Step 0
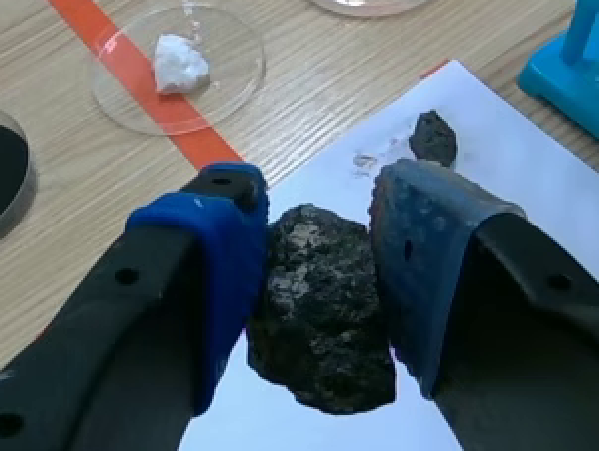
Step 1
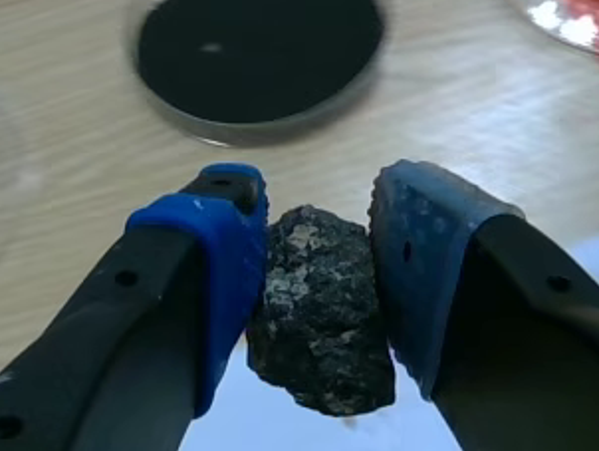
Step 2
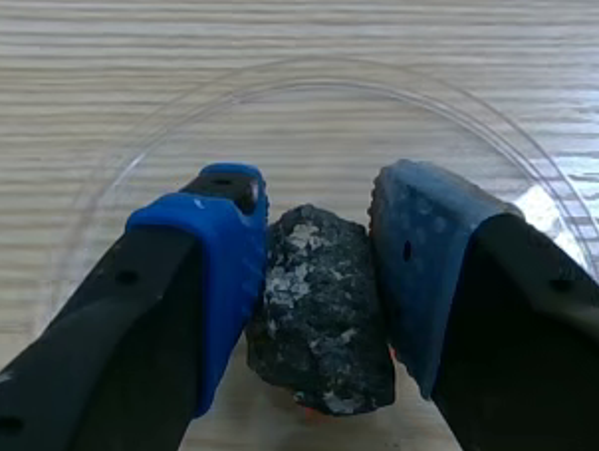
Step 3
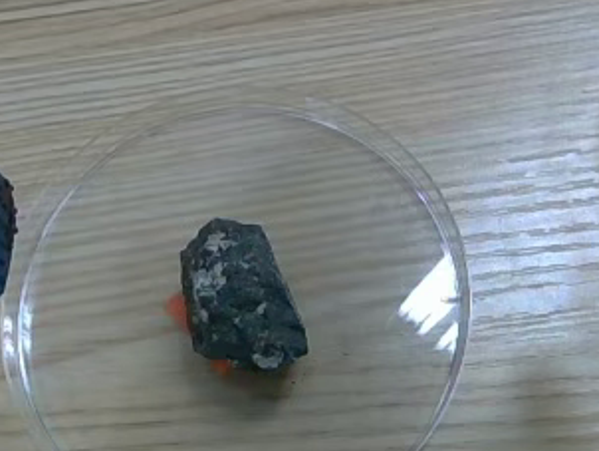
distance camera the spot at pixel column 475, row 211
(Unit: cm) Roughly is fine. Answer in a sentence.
It's 16 cm away.
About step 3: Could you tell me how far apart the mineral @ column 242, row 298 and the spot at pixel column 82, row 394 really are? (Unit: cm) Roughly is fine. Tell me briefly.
Best guess: 4 cm.
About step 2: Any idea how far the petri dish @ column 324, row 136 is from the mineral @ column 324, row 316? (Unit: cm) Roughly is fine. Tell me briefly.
About 3 cm, straight-line.
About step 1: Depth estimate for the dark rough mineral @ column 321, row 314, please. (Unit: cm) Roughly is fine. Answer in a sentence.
It's about 14 cm away.
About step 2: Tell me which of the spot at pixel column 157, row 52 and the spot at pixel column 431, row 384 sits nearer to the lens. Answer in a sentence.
The spot at pixel column 431, row 384 is in front.
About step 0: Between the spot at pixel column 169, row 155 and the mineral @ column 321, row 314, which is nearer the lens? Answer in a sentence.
The mineral @ column 321, row 314 is nearer.
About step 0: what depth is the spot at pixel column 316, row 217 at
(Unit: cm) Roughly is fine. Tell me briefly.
Approximately 15 cm.
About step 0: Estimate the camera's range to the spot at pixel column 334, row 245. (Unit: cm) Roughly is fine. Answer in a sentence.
I'd say 14 cm.
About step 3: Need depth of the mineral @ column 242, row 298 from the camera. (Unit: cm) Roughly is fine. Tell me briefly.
14 cm, roughly.
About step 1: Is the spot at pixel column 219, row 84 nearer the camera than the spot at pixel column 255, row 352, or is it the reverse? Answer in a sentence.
That would be the spot at pixel column 255, row 352.
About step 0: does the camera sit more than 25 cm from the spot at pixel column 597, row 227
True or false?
True
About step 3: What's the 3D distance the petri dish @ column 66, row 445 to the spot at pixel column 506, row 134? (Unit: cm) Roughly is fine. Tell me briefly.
Close to 11 cm.
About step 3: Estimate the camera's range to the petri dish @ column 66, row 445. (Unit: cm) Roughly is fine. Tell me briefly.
Close to 15 cm.
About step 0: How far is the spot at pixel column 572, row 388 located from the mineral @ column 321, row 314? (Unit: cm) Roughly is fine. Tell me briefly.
About 5 cm, straight-line.
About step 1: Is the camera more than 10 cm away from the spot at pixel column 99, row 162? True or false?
True
